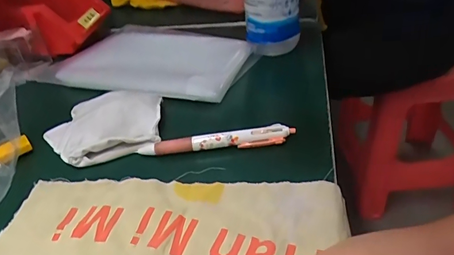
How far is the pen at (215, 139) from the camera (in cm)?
36.0
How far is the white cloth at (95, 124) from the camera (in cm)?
39.6
